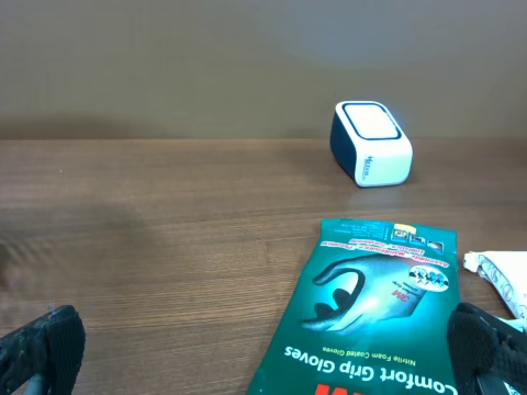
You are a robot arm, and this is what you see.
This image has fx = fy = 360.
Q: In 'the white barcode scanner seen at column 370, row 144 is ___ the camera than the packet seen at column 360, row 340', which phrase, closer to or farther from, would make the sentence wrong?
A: closer to
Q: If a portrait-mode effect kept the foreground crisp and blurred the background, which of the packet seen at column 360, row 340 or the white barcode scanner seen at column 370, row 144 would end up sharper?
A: the packet
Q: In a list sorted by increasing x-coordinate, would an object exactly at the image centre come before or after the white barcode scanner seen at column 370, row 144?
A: before
